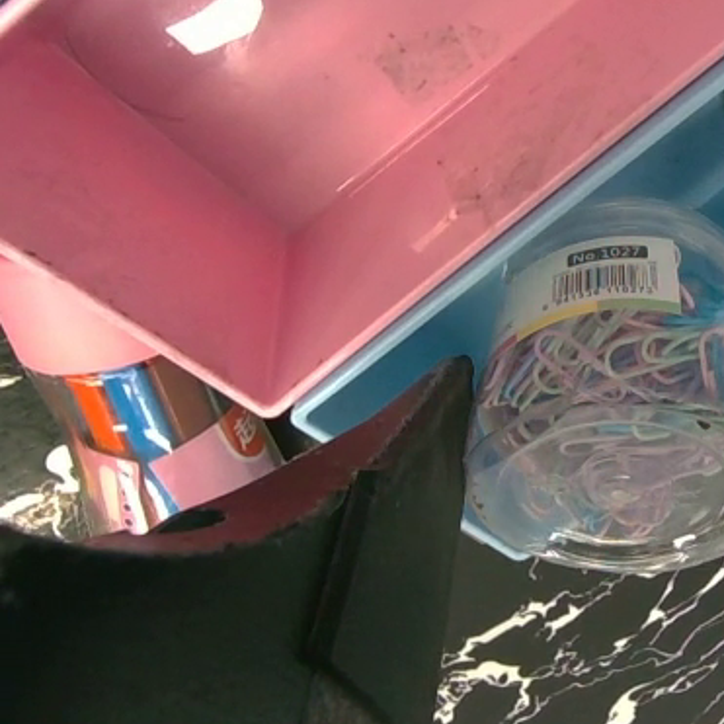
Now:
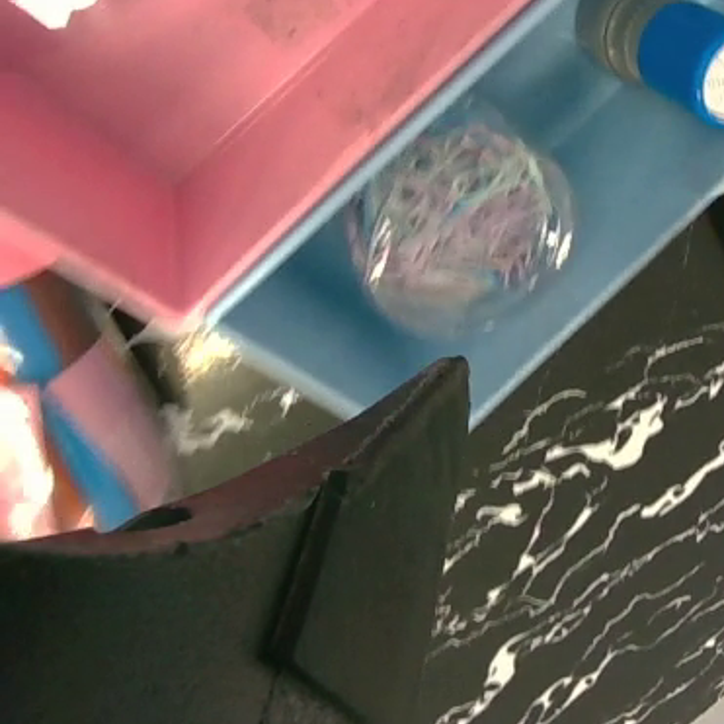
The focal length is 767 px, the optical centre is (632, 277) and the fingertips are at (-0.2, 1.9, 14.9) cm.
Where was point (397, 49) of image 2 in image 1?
[527, 124]
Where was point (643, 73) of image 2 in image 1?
out of view
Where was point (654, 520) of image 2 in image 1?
out of view
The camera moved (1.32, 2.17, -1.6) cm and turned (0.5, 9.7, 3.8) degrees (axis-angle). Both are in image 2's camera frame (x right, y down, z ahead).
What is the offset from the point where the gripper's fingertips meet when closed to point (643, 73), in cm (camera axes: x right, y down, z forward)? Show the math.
In image 1: out of view, so can't triangulate
Depth by eye ≈ 21.7 cm
Right of the camera = (x - centre x) · depth / focal length = (643 - 632) · 21.7 / 767 = 0.3 cm
Down from the camera = (y - centre y) · depth / focal length = (73 - 277) · 21.7 / 767 = -5.8 cm
Offset = (right, down, depth) - fingertips = (0.3, -5.8, 21.7) - (-0.2, 1.9, 14.9) = (0.5, -7.7, 6.8) cm
Between the fingers? no
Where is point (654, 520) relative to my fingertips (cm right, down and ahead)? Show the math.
In image 1: out of view, so can't triangulate
Depth by eye ≈ 37.9 cm
Right of the camera = (x - centre x) · depth / focal length = (654 - 632) · 37.9 / 767 = 1.1 cm
Down from the camera = (y - centre y) · depth / focal length = (520 - 277) · 37.9 / 767 = 12.0 cm
Offset = (right, down, depth) - fingertips = (1.1, 12.0, 37.9) - (-0.2, 1.9, 14.9) = (1.3, 10.1, 23.0) cm
Between the fingers? no
